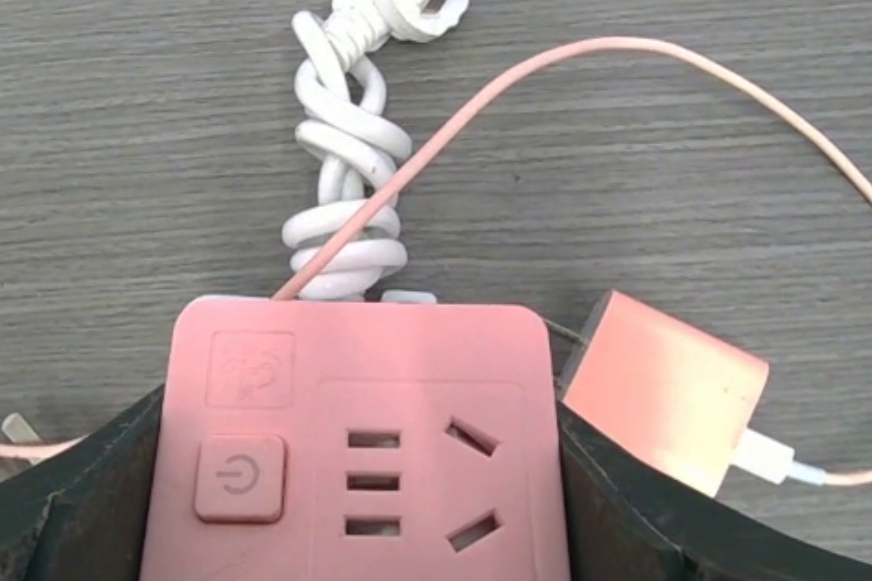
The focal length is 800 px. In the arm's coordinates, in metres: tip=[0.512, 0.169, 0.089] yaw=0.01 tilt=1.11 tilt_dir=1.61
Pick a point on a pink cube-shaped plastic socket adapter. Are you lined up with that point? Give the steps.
Pink cube-shaped plastic socket adapter: pixel (353, 578)
Where the gripper would land if lowered straight down: (360, 413)
Offset right in the image ≈ 0.002 m
Offset up in the image ≈ -0.027 m
Image right, in the arm's axes = (cos(yaw), sin(yaw)) = (cos(0.01), sin(0.01)) = (1.000, 0.010)
Image up, in the arm's axes = (-sin(yaw), cos(yaw)) = (-0.010, 1.000)
Move = offset right × image right + offset up × image up = 0.002 × (1.000, 0.010) + (-0.027) × (-0.010, 1.000) = (0.002, -0.027) m
Target = tip + move = (0.512, 0.169) + (0.002, -0.027) = (0.514, 0.142) m
Distance to move = √(0.002² + (-0.027)²) = 0.027 m
Lined up (within 0.02 m)? 0.027 ≥ 0.02, so no
